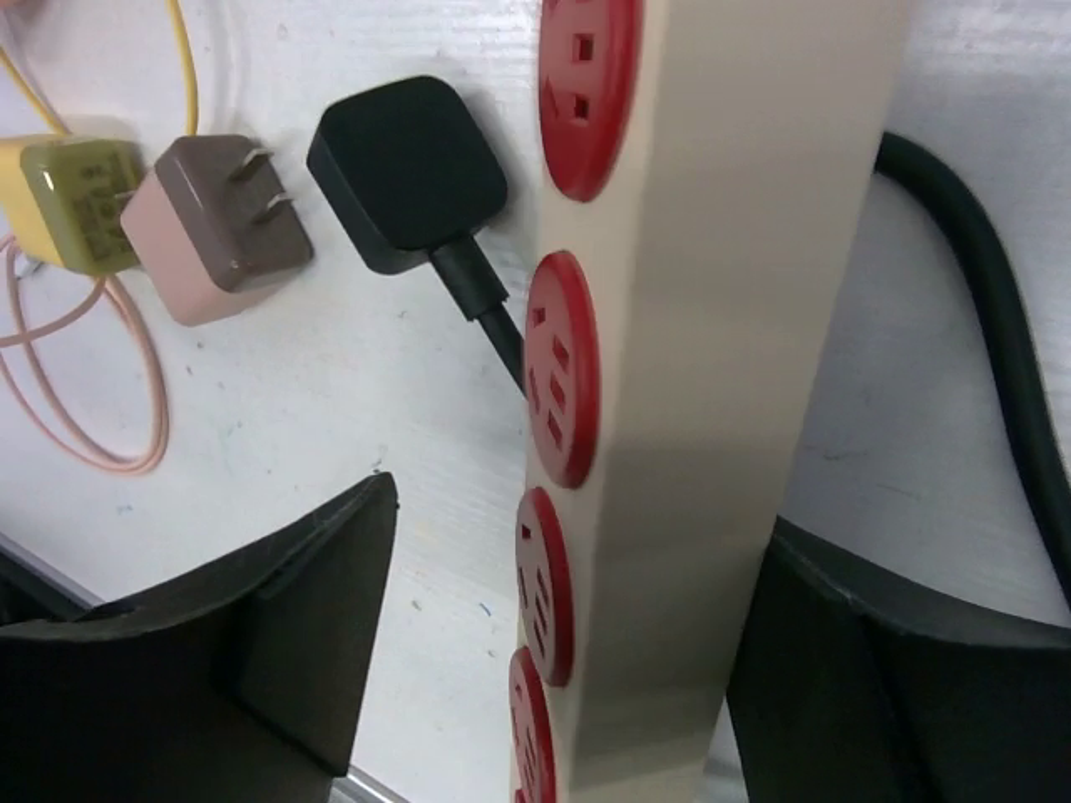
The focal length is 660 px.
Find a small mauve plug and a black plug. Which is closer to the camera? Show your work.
Small mauve plug: at (218, 235), depth ≈ 17.6 cm
Black plug: at (410, 176), depth ≈ 14.0 cm
Depths: 14.0 < 17.6
Answer: black plug
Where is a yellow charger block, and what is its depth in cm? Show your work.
Pixel: (64, 184)
Edges: (71, 138), (71, 270)
Apparent span = 270 − 138 = 132 px
Physical span ≈ 4.1 cm
Depth = focal length × physical span ÷ apparent span = 660 × 4.1 ÷ 132 = 20.5 cm
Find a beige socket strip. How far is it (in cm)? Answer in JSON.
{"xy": [712, 243], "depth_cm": 7.5}
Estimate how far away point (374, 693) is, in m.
0.27
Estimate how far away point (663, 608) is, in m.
0.10
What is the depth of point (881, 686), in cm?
6.5
